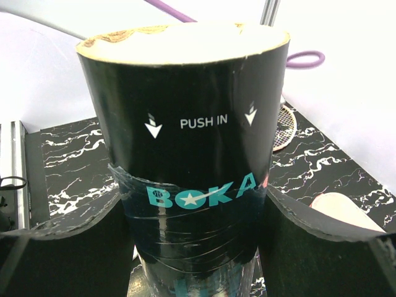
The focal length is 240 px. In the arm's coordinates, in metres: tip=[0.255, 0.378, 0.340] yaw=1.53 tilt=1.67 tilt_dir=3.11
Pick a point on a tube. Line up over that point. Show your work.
Tube: pixel (186, 124)
Spot straight below the gripper: (197, 182)
Gap right in the image ≈ -0.009 m
Gap up in the image ≈ -0.046 m, after correcting for the viewing angle (in raw pixels, the point is above the landing spot)
Image right, in the arm's axes = (cos(yaw), sin(yaw)) = (cos(1.53), sin(1.53)) = (0.041, 0.999)
Image up, in the arm's axes = (-sin(yaw), cos(yaw)) = (-0.999, 0.041)
Move = gap right × image right + gap up × image up = -0.009 × (0.041, 0.999) + (-0.046) × (-0.999, 0.041) = (0.046, -0.011) m
New position = tip + move = (0.255, 0.378) + (0.046, -0.011) = (0.301, 0.367) m
Distance to move = √(0.046² + (-0.011)²) = 0.047 m
Lined up to begin with (within 0.02 m)? 0.047 ≥ 0.02, so no
